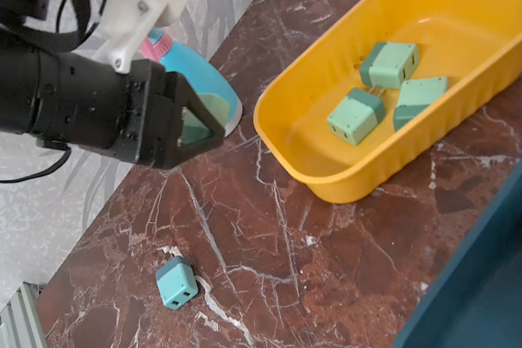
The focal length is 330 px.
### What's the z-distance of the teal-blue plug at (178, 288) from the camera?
37.8 cm

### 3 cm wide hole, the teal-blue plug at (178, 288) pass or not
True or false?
false

